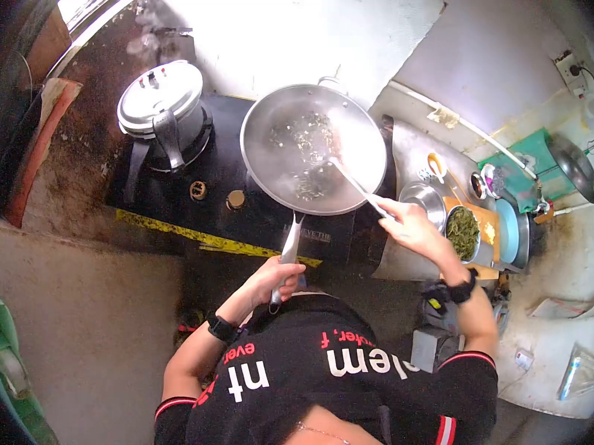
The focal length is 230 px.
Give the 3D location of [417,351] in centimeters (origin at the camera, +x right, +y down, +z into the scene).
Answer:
(83.9, 90.9, 125.4)

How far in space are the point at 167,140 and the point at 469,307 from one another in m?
0.60

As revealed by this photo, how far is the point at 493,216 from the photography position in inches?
26.39

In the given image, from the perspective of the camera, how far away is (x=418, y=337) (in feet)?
4.16

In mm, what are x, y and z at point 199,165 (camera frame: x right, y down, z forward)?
(-277, -161, 593)

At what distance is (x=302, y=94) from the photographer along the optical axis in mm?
534

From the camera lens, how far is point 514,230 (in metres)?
0.77

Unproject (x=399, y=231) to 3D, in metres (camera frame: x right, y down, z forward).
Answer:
(0.162, 0.014, 0.335)

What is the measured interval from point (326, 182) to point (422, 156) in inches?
14.97

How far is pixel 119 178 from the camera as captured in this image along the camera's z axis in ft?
1.64

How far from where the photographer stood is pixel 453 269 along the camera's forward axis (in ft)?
0.90

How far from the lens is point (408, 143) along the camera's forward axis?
0.66m

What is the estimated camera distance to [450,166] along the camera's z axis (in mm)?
692

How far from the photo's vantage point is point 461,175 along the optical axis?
688 millimetres

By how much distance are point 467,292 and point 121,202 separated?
32.85 inches

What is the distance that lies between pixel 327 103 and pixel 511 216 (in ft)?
3.63
